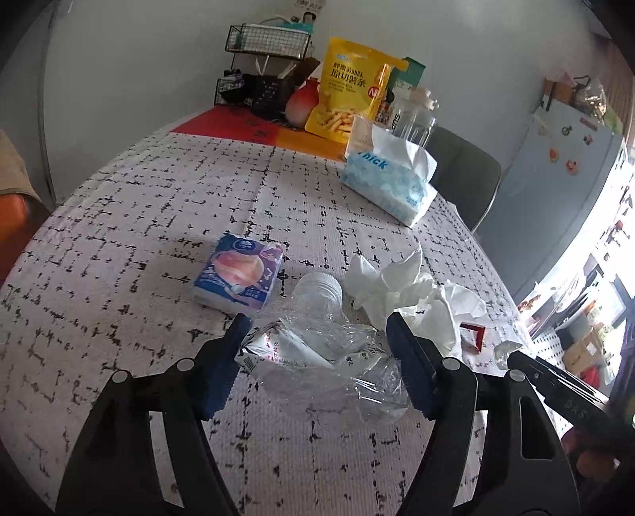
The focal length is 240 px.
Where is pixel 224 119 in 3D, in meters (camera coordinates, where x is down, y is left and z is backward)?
(-0.344, 0.237, -0.524)

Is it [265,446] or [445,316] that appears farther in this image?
[445,316]

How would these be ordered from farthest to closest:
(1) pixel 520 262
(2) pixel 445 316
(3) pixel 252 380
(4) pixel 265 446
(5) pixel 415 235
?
(1) pixel 520 262
(5) pixel 415 235
(2) pixel 445 316
(3) pixel 252 380
(4) pixel 265 446

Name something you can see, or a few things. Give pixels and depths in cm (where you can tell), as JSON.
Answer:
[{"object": "small blue tissue packet", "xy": [238, 274], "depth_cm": 17.2}, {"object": "crushed clear plastic bottle", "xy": [317, 341]}, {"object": "blue tissue box", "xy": [387, 187], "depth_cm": 34.6}, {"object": "patterned tablecloth", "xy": [158, 222], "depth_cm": 21.3}]

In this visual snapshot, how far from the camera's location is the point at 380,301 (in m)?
0.20

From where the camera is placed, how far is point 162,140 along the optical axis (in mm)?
358

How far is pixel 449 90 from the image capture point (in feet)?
2.42

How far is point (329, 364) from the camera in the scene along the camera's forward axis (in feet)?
0.29

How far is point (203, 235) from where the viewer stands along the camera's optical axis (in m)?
0.22

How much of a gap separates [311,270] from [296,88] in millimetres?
597

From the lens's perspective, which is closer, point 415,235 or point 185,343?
point 185,343

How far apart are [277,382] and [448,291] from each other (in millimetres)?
160

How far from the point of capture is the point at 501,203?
3.340 ft

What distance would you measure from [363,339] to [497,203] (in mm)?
1381

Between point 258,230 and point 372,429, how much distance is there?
0.21 metres

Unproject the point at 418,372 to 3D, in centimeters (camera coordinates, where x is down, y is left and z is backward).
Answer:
(4.1, -3.6, -7.3)

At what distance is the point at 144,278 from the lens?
0.536 ft

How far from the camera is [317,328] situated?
107 mm
